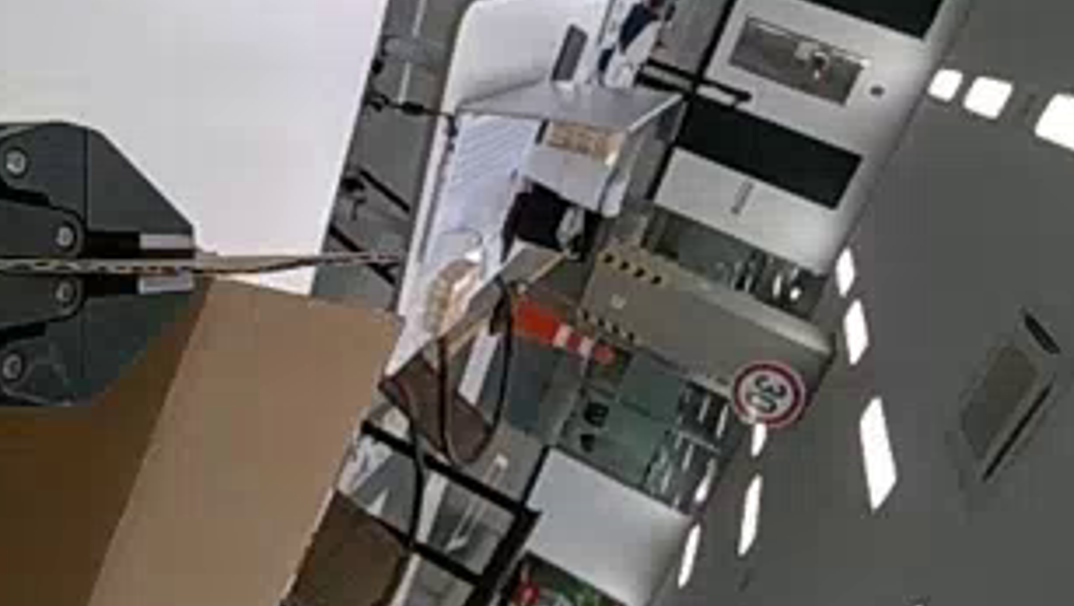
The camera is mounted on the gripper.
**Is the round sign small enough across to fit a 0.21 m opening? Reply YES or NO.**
NO

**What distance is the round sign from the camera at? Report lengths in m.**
4.83 m

